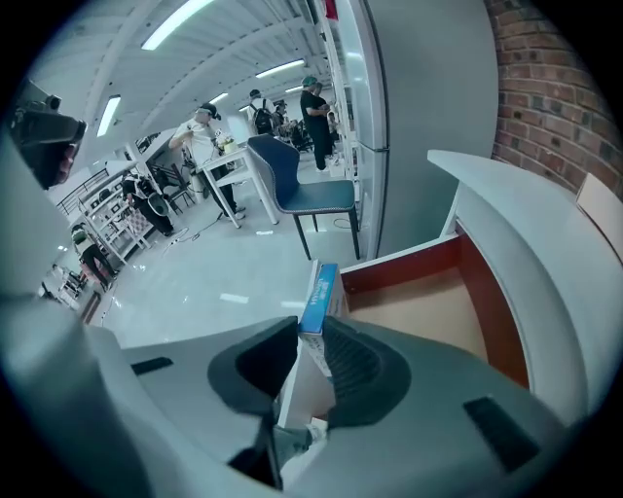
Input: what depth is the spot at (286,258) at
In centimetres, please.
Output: Estimated at 110.8 cm.
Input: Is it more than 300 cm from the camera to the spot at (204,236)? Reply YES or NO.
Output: NO
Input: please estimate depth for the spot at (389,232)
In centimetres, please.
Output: Approximately 65.5 cm.
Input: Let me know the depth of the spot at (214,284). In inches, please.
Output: It's about 41.8 in away.
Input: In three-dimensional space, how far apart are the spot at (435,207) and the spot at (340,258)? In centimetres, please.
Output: The distance is about 64.3 cm.
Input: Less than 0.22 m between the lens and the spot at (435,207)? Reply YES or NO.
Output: NO
